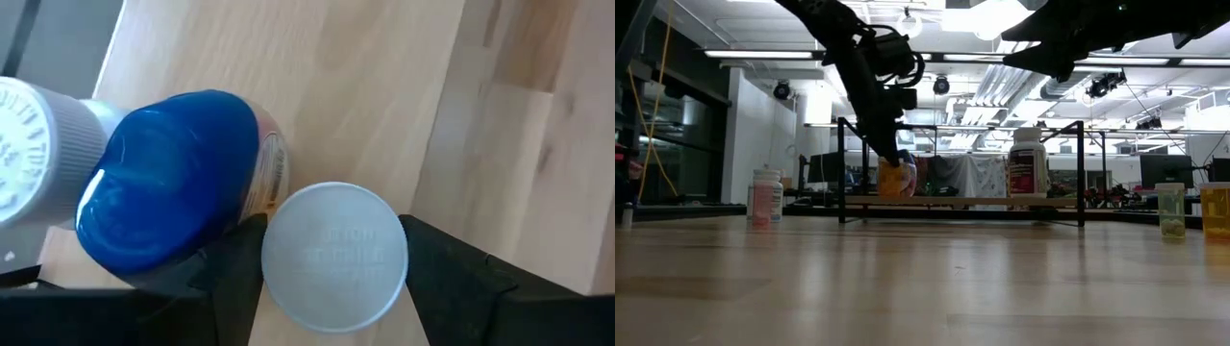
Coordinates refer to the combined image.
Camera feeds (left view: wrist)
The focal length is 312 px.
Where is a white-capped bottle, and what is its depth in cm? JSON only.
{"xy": [35, 144], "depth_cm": 8.3}
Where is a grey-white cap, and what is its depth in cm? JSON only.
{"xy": [334, 255], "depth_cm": 9.1}
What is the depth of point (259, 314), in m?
0.152
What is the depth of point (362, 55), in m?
0.159
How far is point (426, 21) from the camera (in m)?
0.158
